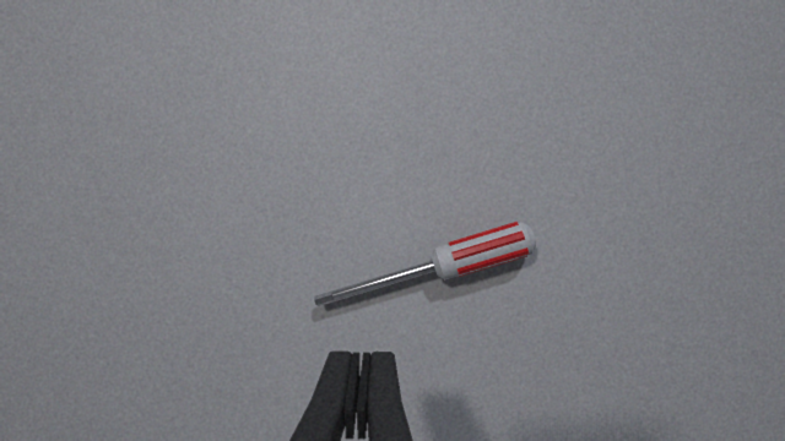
forward distance from the fingertips along the tool axis to the spot at pixel (539, 34): 12 cm
the screwdriver L/R of the fingertips: right
Gripper-view vertical move to the spot at pixel (716, 45): up
forward reach from fingertips to the screwdriver: 8 cm
claw tip to the spot at pixel (463, 281) distance: 10 cm
finger alignment to the spot at pixel (539, 34): 8 cm right; 10 cm up
the spot at pixel (716, 45) ahead of fingertips along the gripper's pointing direction: 11 cm
the spot at pixel (716, 45) left/right of gripper: right
